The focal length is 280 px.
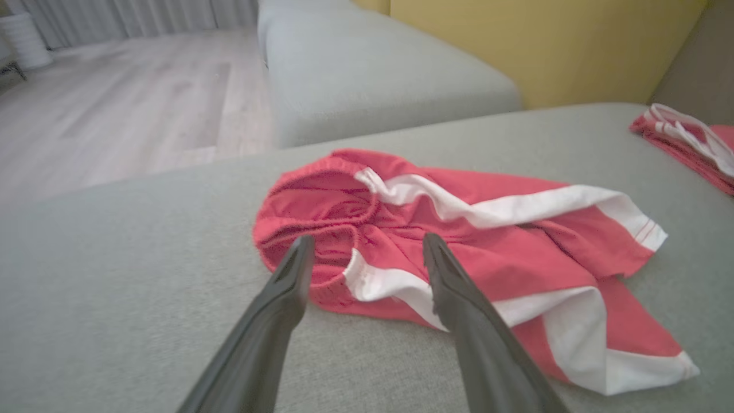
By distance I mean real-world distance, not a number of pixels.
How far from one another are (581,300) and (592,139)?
1.044 ft

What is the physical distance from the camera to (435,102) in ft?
1.93

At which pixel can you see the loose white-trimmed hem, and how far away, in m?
[573,338], 0.148 m

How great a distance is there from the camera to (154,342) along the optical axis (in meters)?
0.18

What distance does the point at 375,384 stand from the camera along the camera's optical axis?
16.1 centimetres

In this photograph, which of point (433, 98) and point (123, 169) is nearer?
point (433, 98)

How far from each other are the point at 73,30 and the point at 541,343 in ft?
14.31

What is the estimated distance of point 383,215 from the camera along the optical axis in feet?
0.69

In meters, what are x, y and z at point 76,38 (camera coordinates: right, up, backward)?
(-2.961, 1.847, -2.631)

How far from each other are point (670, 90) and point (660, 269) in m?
0.76

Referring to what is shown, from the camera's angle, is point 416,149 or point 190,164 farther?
point 190,164

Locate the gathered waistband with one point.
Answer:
[309,172]

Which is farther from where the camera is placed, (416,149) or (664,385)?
(416,149)

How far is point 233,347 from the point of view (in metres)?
0.06

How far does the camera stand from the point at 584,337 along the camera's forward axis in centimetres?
14.6

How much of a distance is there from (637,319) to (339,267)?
0.661 feet

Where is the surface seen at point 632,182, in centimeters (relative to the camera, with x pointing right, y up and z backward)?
(28.7, 4.0, -29.2)

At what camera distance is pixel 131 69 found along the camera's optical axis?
6.414 feet

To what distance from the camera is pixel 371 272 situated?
0.613 ft
